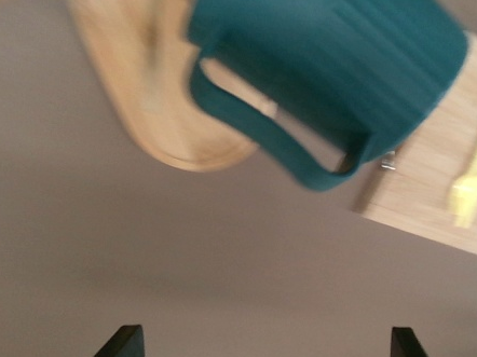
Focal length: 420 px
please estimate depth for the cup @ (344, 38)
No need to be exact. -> 148 millimeters.
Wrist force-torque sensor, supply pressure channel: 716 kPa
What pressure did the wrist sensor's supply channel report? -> It reported 716 kPa.
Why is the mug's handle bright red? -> It isn't red; it's teal.
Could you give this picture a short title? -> Tilted Mug Above Wooden Pieces
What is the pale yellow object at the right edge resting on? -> A light wooden board or tray.
